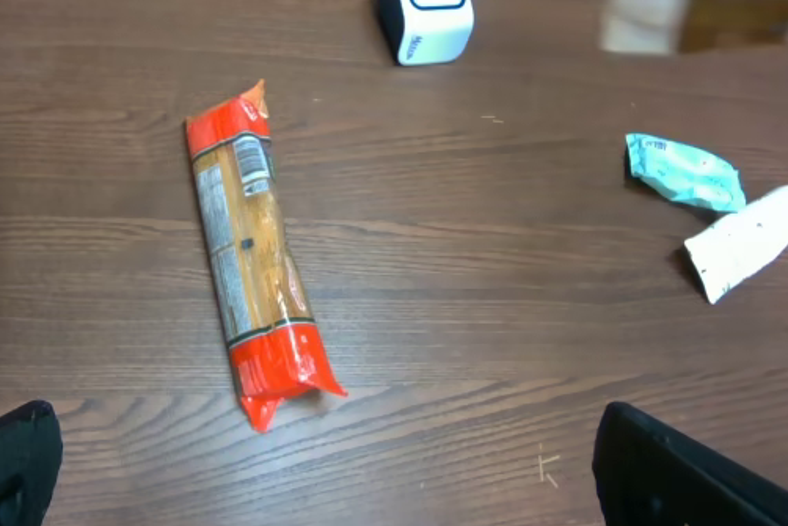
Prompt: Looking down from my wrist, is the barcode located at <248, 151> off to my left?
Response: yes

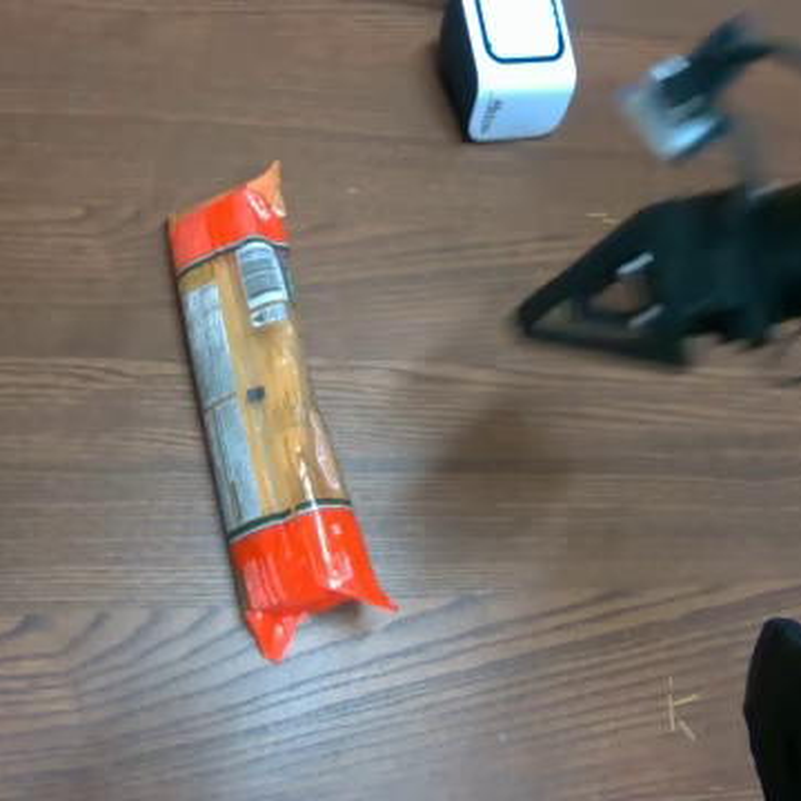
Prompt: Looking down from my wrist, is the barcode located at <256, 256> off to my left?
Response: yes

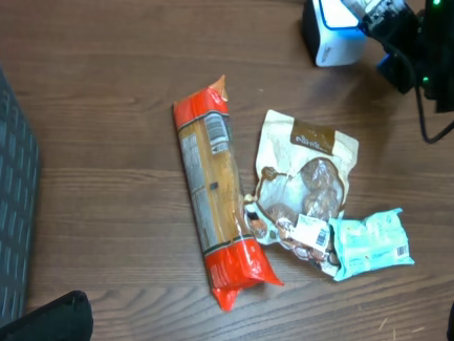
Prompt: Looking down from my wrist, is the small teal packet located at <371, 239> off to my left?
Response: no

